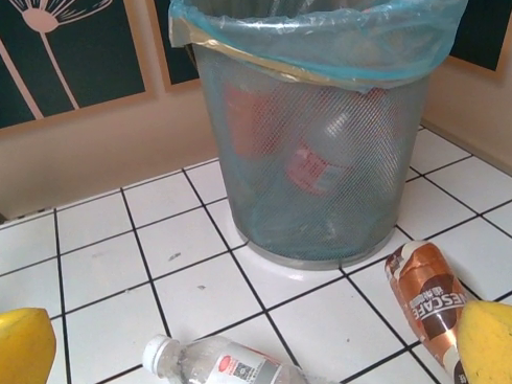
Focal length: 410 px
whats the distance gripper tips -> the bin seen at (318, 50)
Report lengths in inches. 9.7 inches
